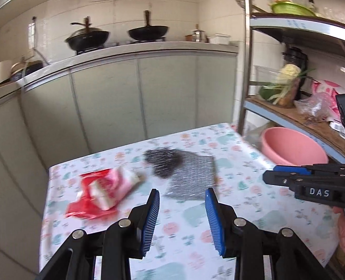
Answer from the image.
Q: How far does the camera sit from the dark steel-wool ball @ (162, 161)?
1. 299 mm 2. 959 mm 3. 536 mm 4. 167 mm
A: 1
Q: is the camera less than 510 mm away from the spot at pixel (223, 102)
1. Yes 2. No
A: 2
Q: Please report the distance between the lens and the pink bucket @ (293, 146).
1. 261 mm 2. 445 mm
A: 2
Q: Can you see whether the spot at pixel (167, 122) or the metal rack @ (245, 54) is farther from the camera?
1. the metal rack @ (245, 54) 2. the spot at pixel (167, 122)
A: 2
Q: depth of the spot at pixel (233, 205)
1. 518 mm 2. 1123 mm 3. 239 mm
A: 3
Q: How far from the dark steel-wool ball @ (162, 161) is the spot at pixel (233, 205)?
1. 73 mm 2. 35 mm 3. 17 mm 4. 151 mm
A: 4
